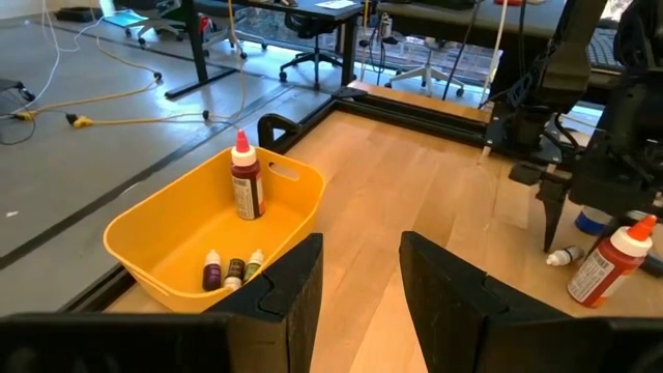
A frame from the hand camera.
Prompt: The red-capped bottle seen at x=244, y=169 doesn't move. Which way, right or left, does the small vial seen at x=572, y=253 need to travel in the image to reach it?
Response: left

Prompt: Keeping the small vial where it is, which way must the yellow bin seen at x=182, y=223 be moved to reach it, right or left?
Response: right

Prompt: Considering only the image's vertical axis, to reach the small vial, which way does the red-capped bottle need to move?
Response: down

